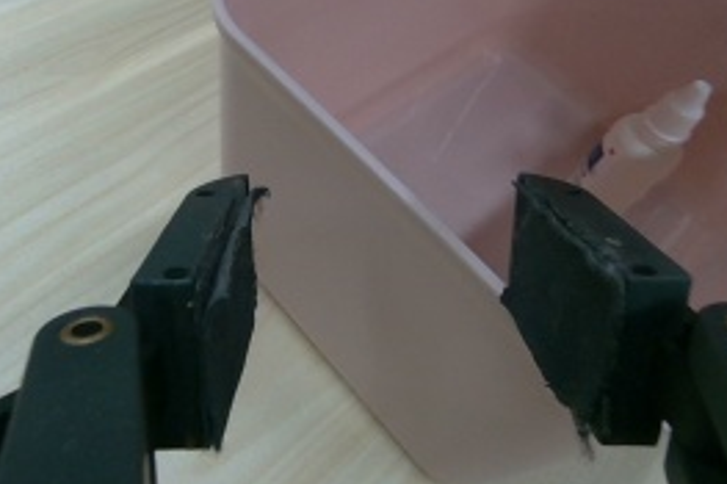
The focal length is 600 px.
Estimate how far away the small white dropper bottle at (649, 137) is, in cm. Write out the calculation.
Real size ≈ 2.9 cm
Edges: (624, 118), (678, 160)
Size in pixels = sqrt((678 - 624)^2 + (160 - 118)^2) = 68 px
Depth = focal length * real size / size in pixels = 600 * 2.9 / 68 = 25.6 cm
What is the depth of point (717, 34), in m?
0.26
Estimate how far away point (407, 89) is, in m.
0.32
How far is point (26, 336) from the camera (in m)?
0.22
